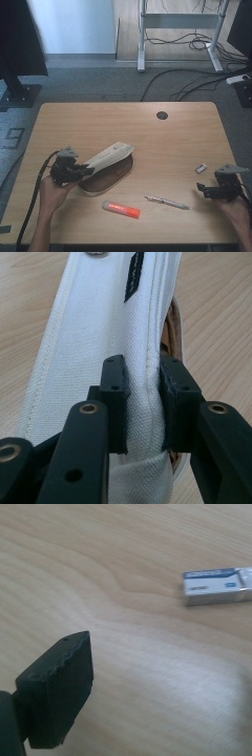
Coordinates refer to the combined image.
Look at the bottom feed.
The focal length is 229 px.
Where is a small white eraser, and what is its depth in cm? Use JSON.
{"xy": [222, 585], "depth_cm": 12.8}
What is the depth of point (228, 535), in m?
0.163
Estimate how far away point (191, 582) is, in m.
0.130
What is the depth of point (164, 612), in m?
0.134
